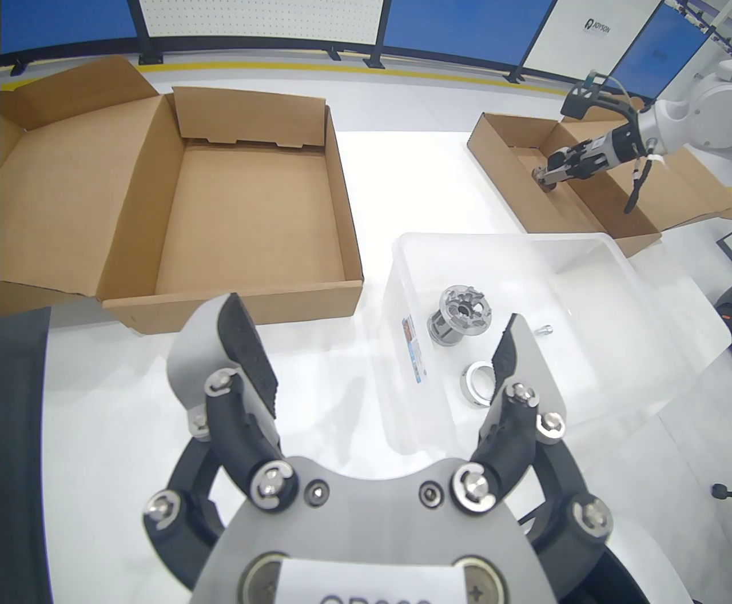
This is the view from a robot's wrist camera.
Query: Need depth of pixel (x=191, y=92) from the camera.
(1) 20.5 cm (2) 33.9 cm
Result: 2
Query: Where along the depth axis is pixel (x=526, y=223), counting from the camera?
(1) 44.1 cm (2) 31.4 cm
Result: 1
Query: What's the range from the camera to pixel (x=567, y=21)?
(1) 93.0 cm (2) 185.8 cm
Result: 2
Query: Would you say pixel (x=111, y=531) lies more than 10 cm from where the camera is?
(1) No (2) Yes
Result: 2
